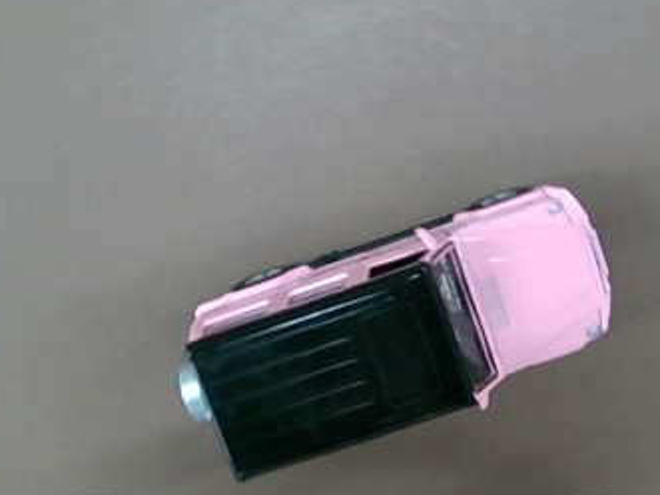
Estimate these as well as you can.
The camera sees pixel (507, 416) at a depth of 26.1 cm.
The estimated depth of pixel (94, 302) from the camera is 26.7 cm.
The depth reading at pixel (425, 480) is 26.7 cm.
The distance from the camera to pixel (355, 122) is 24.9 cm.
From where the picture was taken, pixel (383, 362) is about 21.4 cm away.
